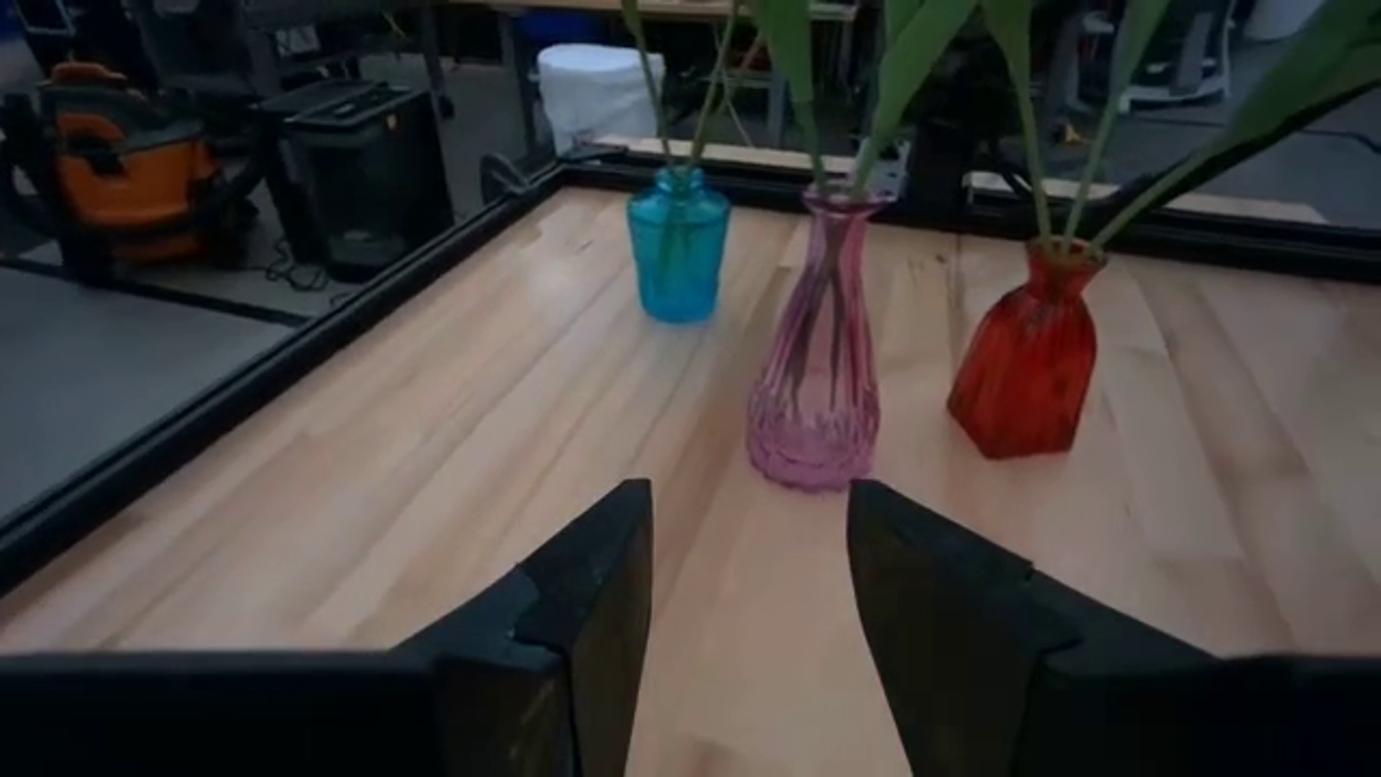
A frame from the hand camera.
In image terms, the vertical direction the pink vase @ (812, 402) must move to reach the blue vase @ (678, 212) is up.
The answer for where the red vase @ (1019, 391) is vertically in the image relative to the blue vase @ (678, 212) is down.
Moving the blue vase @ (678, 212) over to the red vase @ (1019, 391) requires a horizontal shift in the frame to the right.
